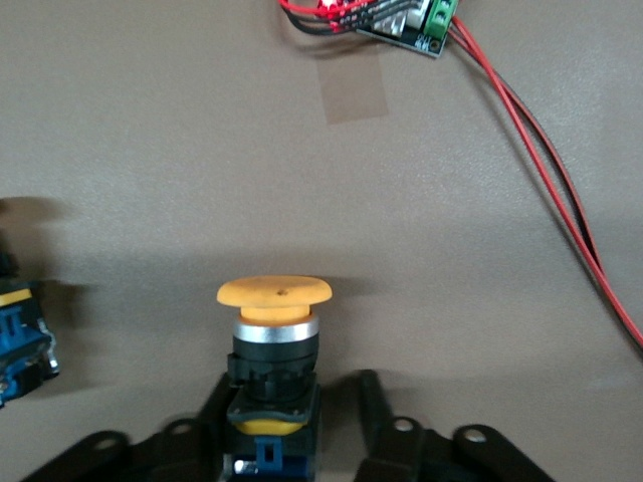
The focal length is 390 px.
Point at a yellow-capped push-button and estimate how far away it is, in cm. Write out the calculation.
Pixel: (268, 300)
Opposite edges: (219, 301), (323, 301)
Apparent size = 323 - 219 = 104 px
True size ≈ 3.4 cm
Distance = focal length × true size / apparent size = 390 × 3.4 / 104 = 12.8 cm
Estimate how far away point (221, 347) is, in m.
0.154
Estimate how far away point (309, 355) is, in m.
0.129
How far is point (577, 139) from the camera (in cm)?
14.6
